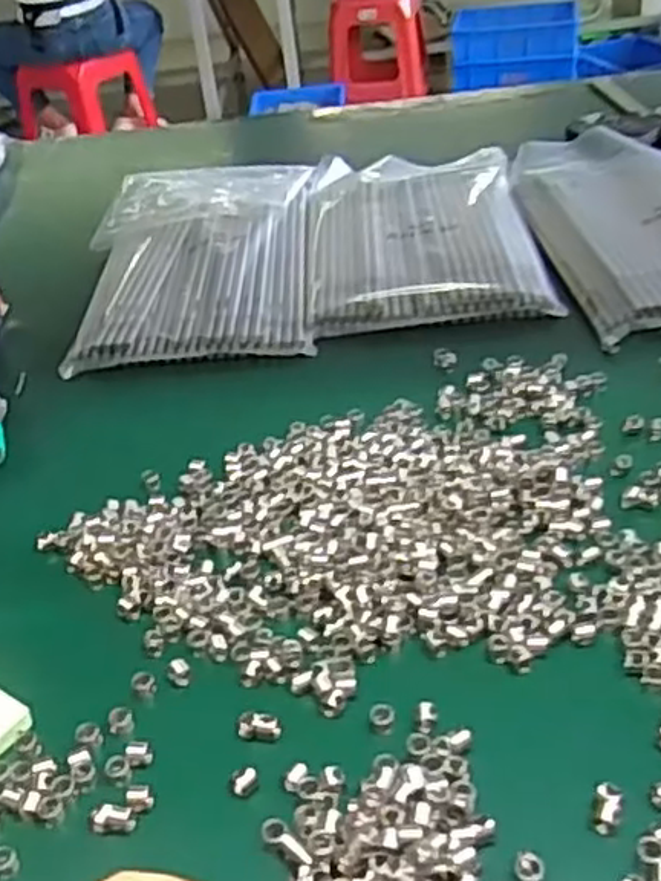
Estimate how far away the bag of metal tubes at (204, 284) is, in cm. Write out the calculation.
Endpoints: (67, 351), (316, 349)
Actual span ~ 21.4 cm
Apparent span = sqrt((316 - 67)**2 + (351 - 349)**2) = 249 px
Focal length ~ 960 px
Depth = focal length * actual span / apparent span = 960 * 21.4 / 249 = 82.5 cm
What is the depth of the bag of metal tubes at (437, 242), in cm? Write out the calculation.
Endpoints: (308, 311), (569, 311)
Actual span ~ 22.5 cm
Apparent span = 569 - 308 = 261 px
Depth = focal length * actual span / apparent span = 960 * 22.5 / 261 = 82.8 cm
